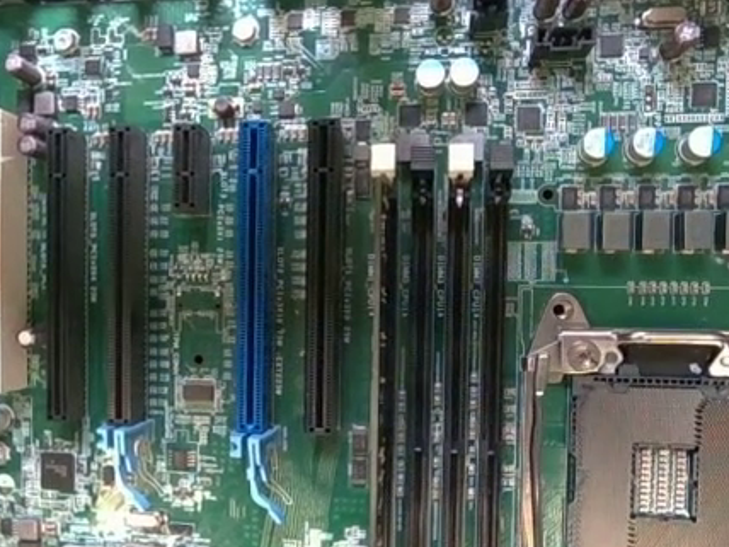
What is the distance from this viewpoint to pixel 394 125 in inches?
7.93

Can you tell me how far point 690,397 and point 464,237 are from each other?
0.076 metres

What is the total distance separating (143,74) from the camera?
0.210m

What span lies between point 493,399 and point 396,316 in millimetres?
37

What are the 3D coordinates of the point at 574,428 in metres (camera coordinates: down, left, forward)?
(0.044, -0.059, 0.190)

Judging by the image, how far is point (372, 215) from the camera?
0.201 meters

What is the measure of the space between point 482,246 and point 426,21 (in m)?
0.068

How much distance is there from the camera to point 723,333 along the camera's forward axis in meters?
0.184

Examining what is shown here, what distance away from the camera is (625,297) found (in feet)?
0.629

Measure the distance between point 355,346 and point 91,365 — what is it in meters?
0.085

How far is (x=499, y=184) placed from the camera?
18.2cm

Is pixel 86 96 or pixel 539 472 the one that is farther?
pixel 86 96

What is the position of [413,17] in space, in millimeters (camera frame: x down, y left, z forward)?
(-74, -14, 202)

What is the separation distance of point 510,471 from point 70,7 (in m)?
0.197

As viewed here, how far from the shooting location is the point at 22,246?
0.206 metres

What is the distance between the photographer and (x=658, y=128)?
7.60 inches

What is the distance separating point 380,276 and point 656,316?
0.078 m

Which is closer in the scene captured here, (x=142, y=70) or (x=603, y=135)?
(x=603, y=135)

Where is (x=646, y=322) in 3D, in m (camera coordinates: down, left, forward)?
(0.014, -0.078, 0.191)

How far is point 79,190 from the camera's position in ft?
0.675
